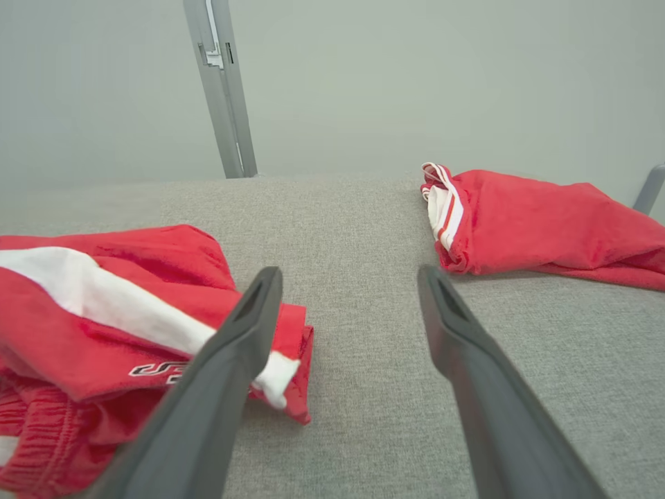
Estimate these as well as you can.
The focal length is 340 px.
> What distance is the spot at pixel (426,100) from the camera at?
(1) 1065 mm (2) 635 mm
(2) 635 mm
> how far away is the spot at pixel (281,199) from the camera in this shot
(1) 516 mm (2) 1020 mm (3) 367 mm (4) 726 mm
(3) 367 mm
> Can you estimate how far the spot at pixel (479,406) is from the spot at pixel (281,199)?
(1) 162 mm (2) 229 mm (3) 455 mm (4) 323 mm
(4) 323 mm
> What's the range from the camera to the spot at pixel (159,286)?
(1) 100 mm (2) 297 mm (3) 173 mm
(3) 173 mm
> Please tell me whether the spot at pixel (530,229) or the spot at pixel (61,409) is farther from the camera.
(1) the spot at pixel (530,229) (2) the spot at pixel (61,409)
(1) the spot at pixel (530,229)
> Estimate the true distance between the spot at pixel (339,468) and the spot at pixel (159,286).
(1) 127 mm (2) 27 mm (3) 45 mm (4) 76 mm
(1) 127 mm
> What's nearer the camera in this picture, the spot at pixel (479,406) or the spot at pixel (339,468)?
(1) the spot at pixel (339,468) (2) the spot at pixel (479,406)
(2) the spot at pixel (479,406)
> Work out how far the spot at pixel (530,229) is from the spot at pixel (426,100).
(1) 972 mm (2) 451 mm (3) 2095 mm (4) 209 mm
(2) 451 mm
